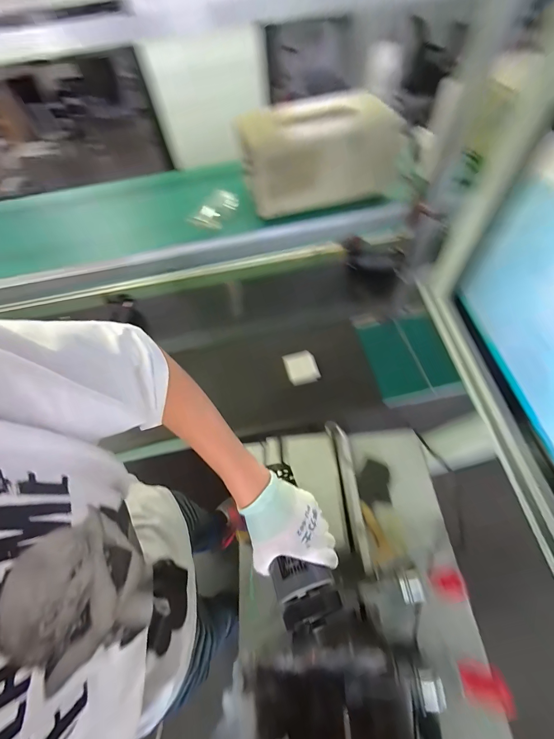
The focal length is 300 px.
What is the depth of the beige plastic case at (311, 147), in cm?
74.7
